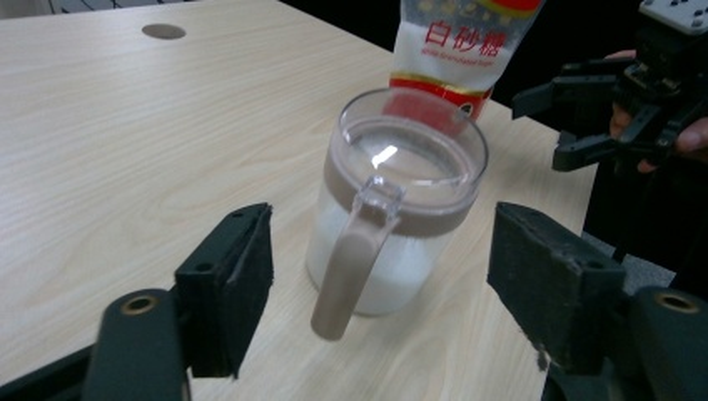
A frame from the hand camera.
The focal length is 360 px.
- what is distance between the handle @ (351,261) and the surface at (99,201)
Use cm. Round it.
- Roughly 19cm
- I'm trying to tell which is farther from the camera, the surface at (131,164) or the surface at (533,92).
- The surface at (533,92)
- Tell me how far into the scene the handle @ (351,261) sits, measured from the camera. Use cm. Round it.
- Roughly 15cm
